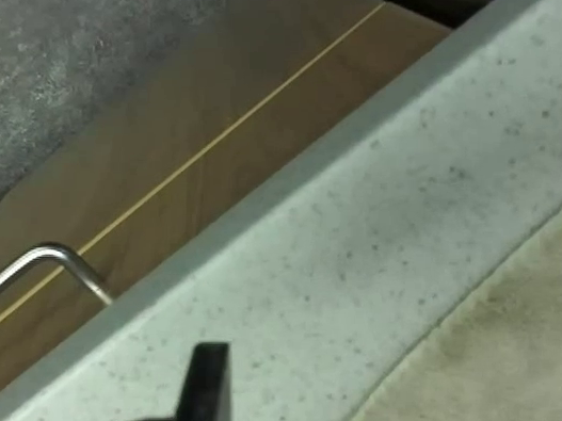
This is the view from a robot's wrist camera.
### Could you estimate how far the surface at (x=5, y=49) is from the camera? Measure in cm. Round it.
Roughly 104 centimeters from the viewpoint.

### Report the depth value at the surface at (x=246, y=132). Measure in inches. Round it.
Around 15 inches.

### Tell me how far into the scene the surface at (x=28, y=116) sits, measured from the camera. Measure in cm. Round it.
I'd estimate 108 centimeters.

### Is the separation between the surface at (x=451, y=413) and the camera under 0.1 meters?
no

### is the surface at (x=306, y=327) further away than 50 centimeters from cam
no

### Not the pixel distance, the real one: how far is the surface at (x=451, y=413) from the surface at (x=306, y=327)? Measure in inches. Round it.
It's about 2 inches.

